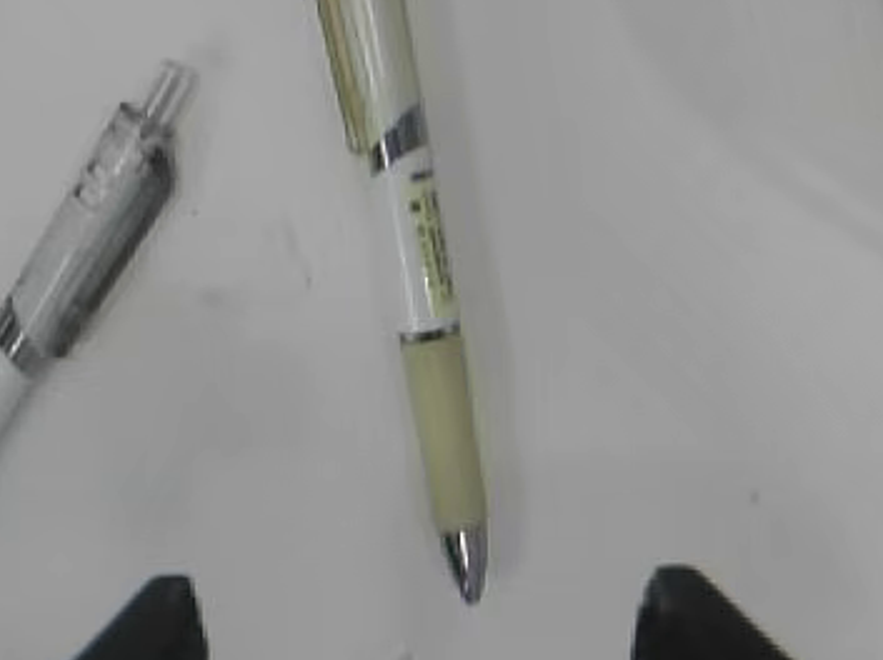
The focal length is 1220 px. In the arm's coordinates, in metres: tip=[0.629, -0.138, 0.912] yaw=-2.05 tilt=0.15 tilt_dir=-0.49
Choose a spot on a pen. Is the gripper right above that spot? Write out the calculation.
Pen: pixel (116, 198)
Going straight down, the gripper lands at: (399, 321)
Error right in the picture ≈ -0.052 m
Error up in the picture ≈ 0.024 m
Picture right, in the arm's axes = (cos(yaw), sin(yaw)) = (cos(-2.05), sin(-2.05)) = (-0.461, -0.887)
Picture up, in the arm's axes = (-sin(yaw), cos(yaw)) = (0.887, -0.461)
Move = error right × picture right + error up × picture up = -0.052 × (-0.461, -0.887) + 0.024 × (0.887, -0.461) = (0.045, 0.035) m
Goal = tip + move = (0.629, -0.138) + (0.045, 0.035) = (0.674, -0.103) m
Distance to move = √(0.045² + 0.035²) = 0.057 m
Lined up (within 0.02 m)? 0.057 ≥ 0.02, so no
